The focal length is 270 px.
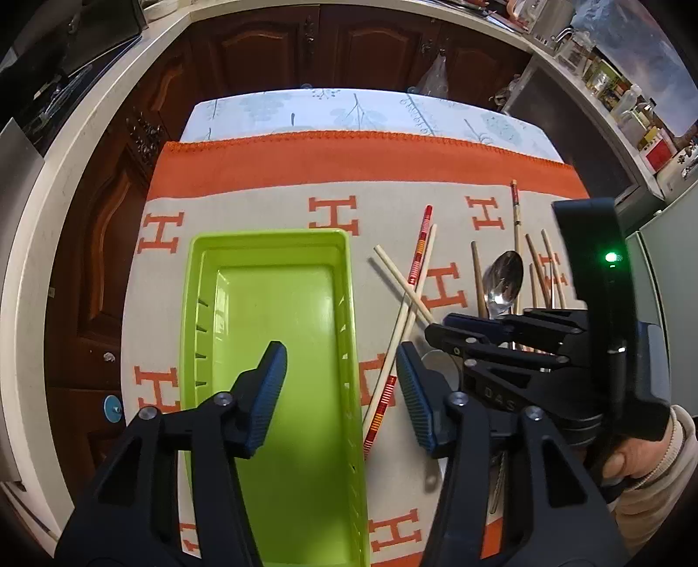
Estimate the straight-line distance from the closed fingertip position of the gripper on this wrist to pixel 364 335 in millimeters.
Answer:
83

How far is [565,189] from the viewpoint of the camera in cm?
32.4

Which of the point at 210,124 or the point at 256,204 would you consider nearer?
the point at 256,204

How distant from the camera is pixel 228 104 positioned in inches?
12.14

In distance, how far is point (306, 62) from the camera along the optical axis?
2.000 ft

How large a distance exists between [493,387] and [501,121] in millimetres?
492

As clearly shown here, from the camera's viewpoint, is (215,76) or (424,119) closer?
(424,119)

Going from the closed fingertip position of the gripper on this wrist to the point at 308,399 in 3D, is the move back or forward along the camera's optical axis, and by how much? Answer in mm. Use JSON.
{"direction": "forward", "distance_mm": 58}

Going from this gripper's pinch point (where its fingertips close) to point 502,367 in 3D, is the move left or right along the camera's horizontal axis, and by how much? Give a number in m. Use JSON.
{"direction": "right", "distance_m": 0.084}

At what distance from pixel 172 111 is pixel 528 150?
2.410 feet

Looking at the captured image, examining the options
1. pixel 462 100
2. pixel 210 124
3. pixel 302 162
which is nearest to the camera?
pixel 302 162

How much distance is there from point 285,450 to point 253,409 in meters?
0.133

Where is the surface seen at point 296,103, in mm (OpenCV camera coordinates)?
(-64, -241, 317)

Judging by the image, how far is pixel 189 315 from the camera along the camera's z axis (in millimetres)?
162

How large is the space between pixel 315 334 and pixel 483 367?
0.127 metres

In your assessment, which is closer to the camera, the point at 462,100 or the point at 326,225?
the point at 326,225

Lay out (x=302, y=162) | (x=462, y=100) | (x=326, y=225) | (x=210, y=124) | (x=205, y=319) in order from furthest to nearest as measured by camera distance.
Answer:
(x=462, y=100) → (x=210, y=124) → (x=302, y=162) → (x=326, y=225) → (x=205, y=319)

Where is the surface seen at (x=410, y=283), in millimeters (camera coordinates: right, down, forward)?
(59, 6, 228)

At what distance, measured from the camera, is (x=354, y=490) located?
5.61 inches

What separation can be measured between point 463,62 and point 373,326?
975 mm

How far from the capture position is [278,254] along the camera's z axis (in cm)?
20.8

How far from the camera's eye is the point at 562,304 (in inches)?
9.47

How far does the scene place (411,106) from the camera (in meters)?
0.342

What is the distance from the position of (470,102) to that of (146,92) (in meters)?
1.069

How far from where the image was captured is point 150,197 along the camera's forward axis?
226 millimetres

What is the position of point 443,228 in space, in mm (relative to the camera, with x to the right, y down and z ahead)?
(101, -48, 255)

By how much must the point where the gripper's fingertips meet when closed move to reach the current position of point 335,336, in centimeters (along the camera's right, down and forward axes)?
(-0.5, 1.2, 7.6)
